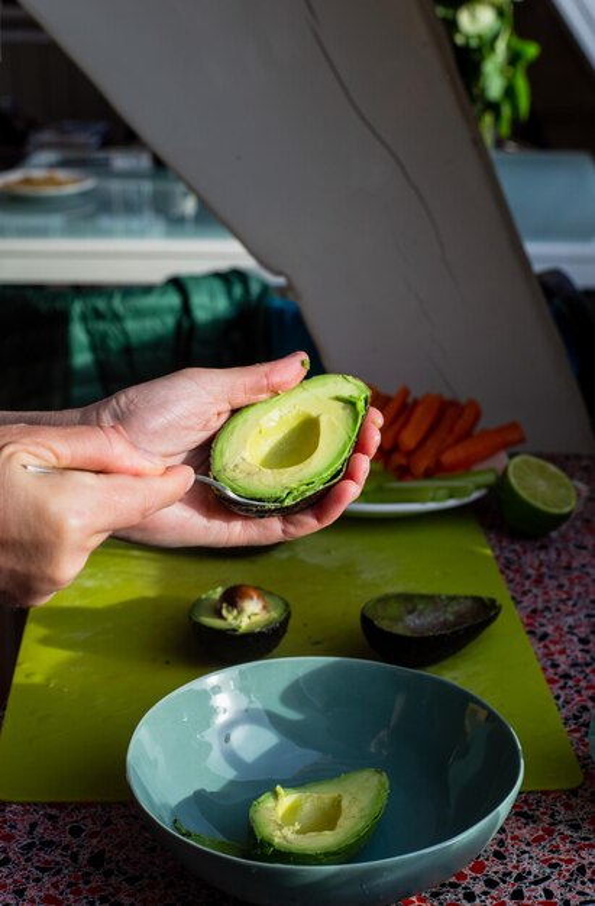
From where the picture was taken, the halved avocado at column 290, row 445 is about 1.079m away.
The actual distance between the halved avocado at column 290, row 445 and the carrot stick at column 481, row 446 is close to 0.275m.
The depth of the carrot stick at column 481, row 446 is 1.320m.
